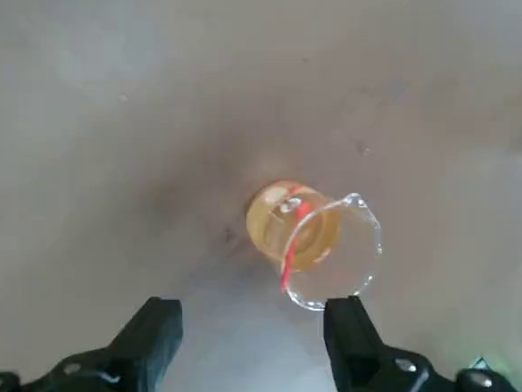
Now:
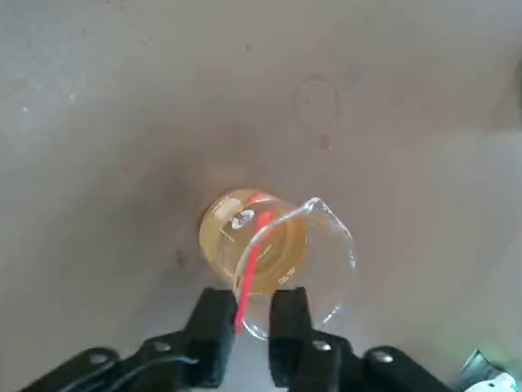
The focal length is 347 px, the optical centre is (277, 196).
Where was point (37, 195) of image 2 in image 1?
[123, 168]
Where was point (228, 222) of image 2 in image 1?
[278, 207]
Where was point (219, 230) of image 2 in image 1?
[269, 213]
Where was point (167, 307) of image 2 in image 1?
[212, 275]
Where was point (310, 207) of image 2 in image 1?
[348, 201]
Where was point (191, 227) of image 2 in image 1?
[240, 208]
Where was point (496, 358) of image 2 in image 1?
[499, 367]
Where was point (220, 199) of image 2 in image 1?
[270, 187]
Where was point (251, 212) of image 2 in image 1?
[298, 200]
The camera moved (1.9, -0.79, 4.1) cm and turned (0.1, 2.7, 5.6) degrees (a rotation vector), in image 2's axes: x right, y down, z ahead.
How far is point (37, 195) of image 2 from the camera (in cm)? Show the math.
Same point in image 1: (123, 168)
Lens distortion: small
With the camera's turn undone = (123, 168) rotated by (-0.1, -2.7, -5.6) degrees = (101, 184)
Shift in x = 101 − 37 = 64 px
Pixels from centre = 101 − 277 = -176 px
Depth = (focal length × move right − pixels from centre × move ahead) ÷ shift = (347 × 1.9 − (-176) × 4.1) ÷ 64 = (659.3 − (-721.6)) ÷ 64 = 1380.9 ÷ 64 = 21.6 cm
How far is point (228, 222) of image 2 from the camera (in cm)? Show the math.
Same point in image 1: (278, 207)
Lens distortion: small
With the camera's turn undone = (278, 207) rotated by (-0.1, -2.7, -5.6) degrees = (263, 208)
Shift in x = 263 − 228 = 35 px
Pixels from centre = 263 − 277 = -14 px
Depth = (focal length × move right − pixels from centre × move ahead) ÷ shift = (347 × 1.9 − (-14) × 4.1) ÷ 35 = (659.3 − (-57.4)) ÷ 35 = 716.7 ÷ 35 = 20.5 cm
